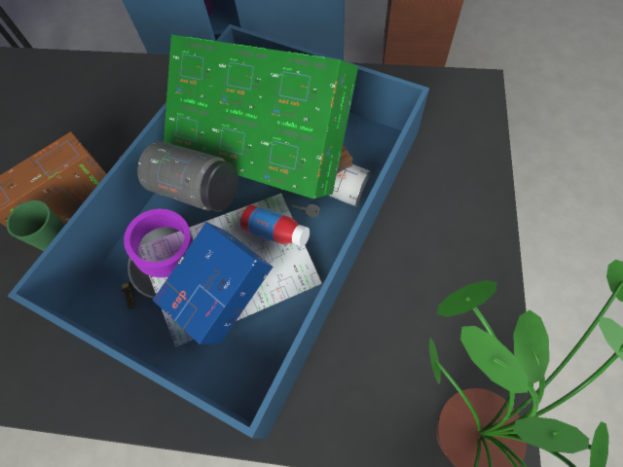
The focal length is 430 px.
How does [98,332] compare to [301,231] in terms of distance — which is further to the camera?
[98,332]

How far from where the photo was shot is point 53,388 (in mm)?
664

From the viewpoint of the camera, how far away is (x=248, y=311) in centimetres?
67.1

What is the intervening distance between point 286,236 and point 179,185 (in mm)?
177

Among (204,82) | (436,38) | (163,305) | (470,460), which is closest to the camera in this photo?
(470,460)

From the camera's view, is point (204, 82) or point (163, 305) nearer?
point (163, 305)

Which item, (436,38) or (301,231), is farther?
(436,38)

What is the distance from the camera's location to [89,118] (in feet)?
2.953

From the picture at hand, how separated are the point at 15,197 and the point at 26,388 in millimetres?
302

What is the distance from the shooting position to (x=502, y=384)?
0.290m

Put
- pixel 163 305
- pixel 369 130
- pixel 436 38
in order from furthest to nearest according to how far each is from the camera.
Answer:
1. pixel 436 38
2. pixel 369 130
3. pixel 163 305

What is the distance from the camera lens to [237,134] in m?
0.674

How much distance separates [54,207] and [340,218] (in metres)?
0.499

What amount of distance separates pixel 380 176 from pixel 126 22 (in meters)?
2.195

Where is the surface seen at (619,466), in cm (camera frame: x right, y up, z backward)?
(92.0, -69.6, -128.9)

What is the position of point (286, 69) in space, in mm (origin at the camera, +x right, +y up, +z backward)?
(-35, 232, -610)

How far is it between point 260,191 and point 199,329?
1.013 ft

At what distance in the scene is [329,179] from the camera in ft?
2.144

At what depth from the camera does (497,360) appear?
0.295 m

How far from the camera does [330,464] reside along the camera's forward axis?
600 millimetres

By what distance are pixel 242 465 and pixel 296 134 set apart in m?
1.141

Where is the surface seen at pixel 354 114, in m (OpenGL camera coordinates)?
(0.087, 0.239, -0.864)

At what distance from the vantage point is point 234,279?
57.2cm
